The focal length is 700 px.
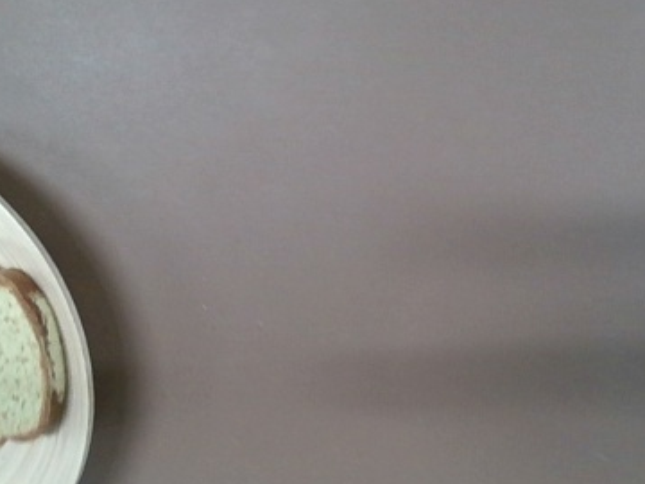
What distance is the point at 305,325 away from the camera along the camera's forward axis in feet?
1.349

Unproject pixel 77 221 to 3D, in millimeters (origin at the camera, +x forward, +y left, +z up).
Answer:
(415, 147, 12)

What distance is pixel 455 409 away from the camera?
411mm

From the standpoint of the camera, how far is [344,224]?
1.312 ft

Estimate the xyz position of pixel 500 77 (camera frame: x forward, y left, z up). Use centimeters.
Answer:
(37.9, -9.6, 8.8)

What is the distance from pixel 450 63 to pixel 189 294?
200 mm

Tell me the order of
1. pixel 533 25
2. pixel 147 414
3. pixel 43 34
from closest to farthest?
pixel 533 25, pixel 43 34, pixel 147 414

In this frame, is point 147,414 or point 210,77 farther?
point 147,414

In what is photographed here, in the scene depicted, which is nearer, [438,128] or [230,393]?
[438,128]

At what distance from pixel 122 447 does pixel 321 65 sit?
266 mm

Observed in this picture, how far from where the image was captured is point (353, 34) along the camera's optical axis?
1.256ft

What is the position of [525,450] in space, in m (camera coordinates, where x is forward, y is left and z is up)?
(0.411, -0.122, -0.125)

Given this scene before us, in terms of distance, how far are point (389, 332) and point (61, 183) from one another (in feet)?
0.702

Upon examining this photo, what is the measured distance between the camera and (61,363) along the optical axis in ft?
1.273

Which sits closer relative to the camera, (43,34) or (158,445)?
(43,34)

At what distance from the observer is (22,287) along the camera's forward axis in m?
0.375

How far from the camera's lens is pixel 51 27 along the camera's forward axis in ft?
1.305

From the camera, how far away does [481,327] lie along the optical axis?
1.318 feet

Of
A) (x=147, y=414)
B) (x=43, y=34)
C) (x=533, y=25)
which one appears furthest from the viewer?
(x=147, y=414)

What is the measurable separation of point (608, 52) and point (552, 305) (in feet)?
0.457

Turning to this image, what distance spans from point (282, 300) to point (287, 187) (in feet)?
0.219

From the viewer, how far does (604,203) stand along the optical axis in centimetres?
38.4

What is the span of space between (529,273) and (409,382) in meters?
0.094
